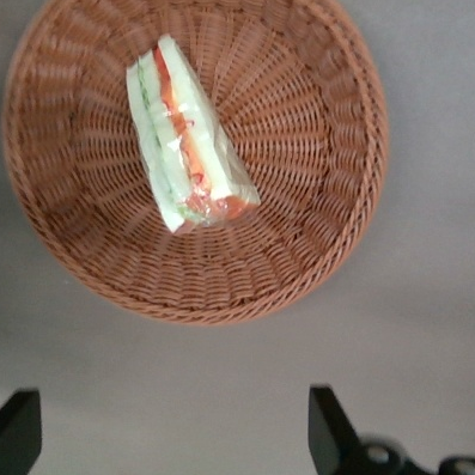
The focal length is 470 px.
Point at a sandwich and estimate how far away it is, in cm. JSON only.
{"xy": [184, 136], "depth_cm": 29.7}
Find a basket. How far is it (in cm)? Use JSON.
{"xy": [309, 196], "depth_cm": 40.1}
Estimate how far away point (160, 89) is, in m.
0.326
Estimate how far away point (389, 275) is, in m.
0.433
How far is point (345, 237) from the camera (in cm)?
36.3
